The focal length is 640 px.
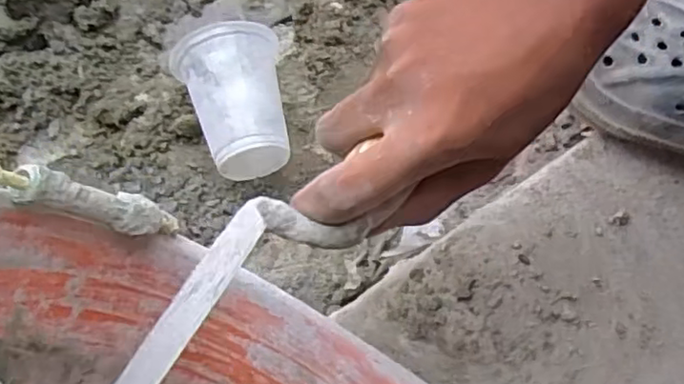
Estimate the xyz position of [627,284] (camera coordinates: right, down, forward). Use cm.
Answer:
(17.5, 5.7, 39.6)

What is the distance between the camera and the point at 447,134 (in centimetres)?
25.2

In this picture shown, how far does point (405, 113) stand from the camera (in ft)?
0.84

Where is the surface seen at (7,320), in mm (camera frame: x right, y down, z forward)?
(-142, 55, 272)

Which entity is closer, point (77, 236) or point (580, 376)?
point (77, 236)

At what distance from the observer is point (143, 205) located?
0.986 feet

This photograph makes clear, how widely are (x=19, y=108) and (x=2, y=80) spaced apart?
0.085 feet

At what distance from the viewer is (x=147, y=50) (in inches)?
22.43

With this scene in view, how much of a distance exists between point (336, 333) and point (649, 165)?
0.766 ft

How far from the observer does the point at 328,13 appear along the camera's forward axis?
58.1cm

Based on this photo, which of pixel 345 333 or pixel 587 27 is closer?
pixel 587 27

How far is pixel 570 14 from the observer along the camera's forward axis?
263 millimetres

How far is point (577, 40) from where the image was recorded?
0.879 ft

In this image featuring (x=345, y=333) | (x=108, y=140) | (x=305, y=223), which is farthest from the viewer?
(x=108, y=140)

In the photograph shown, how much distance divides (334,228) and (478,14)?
108mm

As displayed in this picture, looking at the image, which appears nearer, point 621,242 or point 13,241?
point 13,241

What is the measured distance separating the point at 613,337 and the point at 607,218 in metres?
0.07

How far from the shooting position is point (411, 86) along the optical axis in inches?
10.10

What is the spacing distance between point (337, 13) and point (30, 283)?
1.275 feet

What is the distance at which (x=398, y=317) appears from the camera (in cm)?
39.2

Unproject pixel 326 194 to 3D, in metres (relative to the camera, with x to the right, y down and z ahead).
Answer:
(-0.006, 0.001, 0.254)

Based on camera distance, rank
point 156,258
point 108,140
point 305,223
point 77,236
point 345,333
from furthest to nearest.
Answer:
point 108,140, point 345,333, point 156,258, point 77,236, point 305,223

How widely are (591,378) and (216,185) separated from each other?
0.31 meters
